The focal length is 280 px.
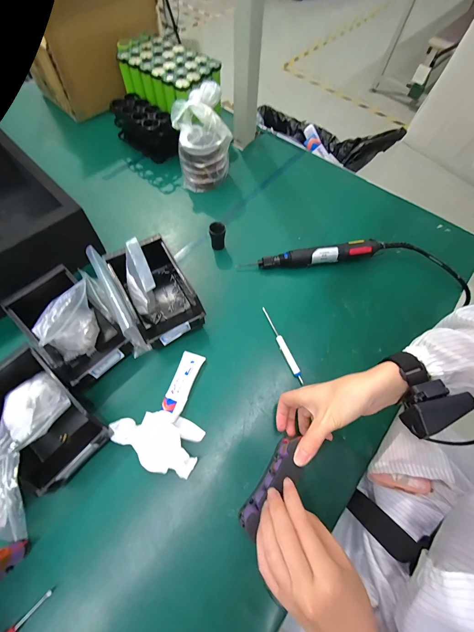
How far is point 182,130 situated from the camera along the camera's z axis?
1.893ft

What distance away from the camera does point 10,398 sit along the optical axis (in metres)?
0.370

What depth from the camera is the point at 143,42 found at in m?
0.666

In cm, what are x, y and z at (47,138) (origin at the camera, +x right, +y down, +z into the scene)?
(-51.8, -48.7, 75.4)

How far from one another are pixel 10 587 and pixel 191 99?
0.809m

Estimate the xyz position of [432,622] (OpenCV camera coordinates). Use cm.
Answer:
(15.2, 23.8, 21.4)

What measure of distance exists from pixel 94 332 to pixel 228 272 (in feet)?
0.869

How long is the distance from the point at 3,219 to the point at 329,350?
69.3 centimetres

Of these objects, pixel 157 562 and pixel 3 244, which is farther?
pixel 3 244

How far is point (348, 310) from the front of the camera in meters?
0.526

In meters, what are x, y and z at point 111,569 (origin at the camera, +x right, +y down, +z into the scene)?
(-0.159, 0.320, 0.348)

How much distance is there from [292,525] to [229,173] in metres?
0.707

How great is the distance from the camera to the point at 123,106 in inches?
24.52

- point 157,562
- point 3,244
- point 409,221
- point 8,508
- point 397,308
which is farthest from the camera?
point 409,221

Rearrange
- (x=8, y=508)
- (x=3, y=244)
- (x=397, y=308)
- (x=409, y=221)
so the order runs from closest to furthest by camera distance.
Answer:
(x=8, y=508) < (x=3, y=244) < (x=397, y=308) < (x=409, y=221)

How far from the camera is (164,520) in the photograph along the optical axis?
14.58 inches

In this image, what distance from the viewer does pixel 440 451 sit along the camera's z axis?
0.407 m

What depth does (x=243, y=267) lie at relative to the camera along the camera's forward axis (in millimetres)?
555

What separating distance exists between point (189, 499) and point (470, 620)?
0.296 m

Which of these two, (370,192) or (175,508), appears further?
(370,192)

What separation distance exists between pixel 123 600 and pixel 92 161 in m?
0.882

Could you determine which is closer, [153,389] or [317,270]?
[153,389]

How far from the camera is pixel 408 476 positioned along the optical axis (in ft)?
1.273
